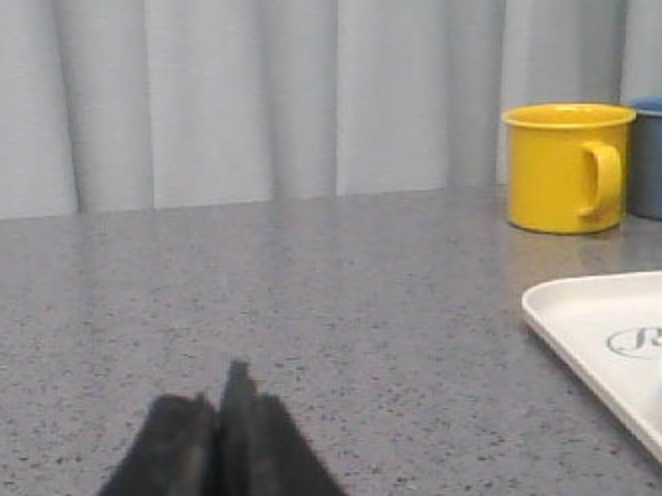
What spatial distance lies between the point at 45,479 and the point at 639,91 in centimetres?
55.9

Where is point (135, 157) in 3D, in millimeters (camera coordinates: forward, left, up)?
(709, 144, 67)

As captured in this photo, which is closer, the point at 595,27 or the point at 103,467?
the point at 103,467

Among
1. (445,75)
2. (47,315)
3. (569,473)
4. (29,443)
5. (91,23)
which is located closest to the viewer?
(569,473)

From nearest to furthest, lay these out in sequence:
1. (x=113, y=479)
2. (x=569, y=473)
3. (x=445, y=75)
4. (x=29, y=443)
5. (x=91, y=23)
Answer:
(x=113, y=479) → (x=569, y=473) → (x=29, y=443) → (x=91, y=23) → (x=445, y=75)

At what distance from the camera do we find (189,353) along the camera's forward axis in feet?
1.46

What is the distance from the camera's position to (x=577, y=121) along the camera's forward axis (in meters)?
0.65

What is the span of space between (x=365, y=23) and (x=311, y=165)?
0.361 feet

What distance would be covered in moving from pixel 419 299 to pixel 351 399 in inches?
4.85

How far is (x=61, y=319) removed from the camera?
0.49 meters

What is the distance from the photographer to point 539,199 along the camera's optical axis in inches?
24.29

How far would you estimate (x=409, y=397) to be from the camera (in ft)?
1.30

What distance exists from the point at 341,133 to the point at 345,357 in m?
0.31

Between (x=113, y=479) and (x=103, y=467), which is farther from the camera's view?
(x=103, y=467)

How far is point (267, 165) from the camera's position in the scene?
28.33 inches

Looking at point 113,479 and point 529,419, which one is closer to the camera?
point 113,479

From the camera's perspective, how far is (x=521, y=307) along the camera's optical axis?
495mm

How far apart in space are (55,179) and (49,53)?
9.0 centimetres

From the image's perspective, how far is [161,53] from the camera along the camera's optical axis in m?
0.68

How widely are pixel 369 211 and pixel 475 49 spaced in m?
0.15

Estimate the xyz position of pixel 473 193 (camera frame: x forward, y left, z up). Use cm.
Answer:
(72.5, -10.2, 4.0)

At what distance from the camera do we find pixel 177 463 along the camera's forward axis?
0.10 meters

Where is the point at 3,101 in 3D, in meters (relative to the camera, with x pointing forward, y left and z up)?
(0.671, 0.230, 0.104)
